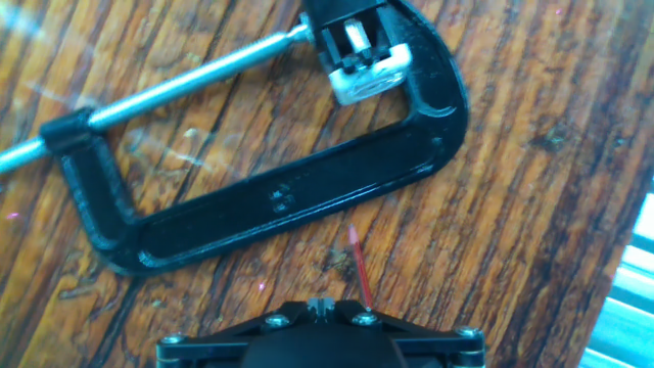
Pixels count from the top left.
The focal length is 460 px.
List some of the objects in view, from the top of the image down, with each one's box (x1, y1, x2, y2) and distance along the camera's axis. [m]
1. black metal C-clamp: [0, 0, 468, 275]; 0.259 m
2. thin red stick: [348, 225, 372, 310]; 0.340 m

